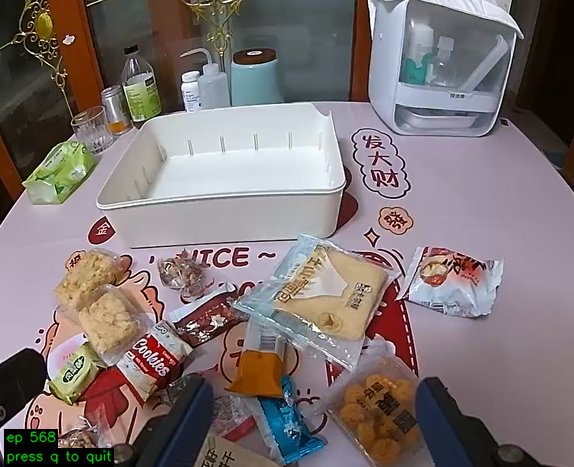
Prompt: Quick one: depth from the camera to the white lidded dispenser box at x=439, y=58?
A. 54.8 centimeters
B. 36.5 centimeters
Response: A

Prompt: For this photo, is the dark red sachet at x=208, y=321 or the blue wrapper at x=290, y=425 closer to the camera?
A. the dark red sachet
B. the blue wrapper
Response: B

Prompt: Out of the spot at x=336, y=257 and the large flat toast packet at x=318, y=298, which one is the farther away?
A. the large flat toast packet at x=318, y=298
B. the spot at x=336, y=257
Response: B

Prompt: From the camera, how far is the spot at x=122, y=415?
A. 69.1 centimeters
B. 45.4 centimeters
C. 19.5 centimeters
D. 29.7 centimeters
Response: D

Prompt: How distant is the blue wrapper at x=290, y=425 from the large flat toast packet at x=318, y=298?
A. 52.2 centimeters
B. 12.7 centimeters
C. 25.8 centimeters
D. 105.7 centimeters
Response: B

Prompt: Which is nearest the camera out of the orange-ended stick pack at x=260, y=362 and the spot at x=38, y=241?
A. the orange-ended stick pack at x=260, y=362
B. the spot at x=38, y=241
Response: A

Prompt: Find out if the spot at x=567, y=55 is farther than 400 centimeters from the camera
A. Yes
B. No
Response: B

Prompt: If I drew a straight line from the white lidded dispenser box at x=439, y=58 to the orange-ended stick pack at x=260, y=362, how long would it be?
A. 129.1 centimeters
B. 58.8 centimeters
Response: B

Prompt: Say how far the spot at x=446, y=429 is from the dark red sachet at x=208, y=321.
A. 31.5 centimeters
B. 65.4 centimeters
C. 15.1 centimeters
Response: A

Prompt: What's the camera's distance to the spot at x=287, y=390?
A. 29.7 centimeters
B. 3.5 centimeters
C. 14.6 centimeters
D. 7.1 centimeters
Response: A

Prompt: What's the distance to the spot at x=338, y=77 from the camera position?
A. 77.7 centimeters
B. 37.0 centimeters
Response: A

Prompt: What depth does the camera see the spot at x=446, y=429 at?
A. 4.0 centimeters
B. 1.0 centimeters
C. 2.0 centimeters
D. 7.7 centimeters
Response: D

